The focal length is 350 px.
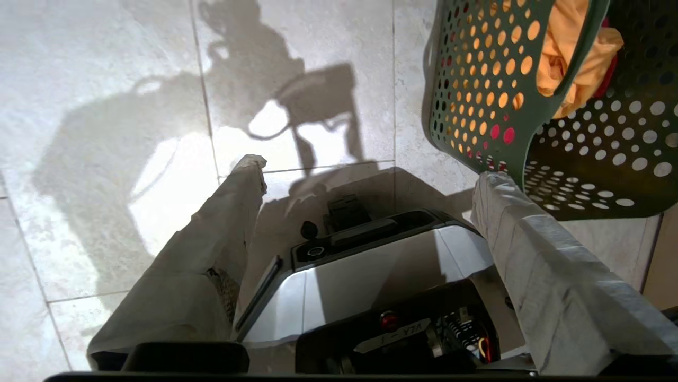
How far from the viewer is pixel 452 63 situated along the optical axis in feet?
1.999

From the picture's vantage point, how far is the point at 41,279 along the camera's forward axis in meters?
0.609

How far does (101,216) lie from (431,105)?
2.195ft

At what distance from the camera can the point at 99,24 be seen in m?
0.556

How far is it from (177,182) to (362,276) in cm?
40.1

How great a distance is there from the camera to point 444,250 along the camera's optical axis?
1.566 ft

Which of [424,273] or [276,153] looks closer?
[424,273]

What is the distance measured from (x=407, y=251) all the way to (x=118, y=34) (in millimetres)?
583

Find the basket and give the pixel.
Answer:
[477,106]

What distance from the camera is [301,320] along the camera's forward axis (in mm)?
465

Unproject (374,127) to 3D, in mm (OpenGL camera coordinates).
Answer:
(71, 138, -708)

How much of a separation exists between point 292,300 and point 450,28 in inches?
21.49

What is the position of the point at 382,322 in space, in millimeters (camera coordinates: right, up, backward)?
(62, -183, -489)

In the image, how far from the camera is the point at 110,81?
57.7 cm

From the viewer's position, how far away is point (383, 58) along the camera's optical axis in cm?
68.0

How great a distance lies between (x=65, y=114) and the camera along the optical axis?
57.0cm
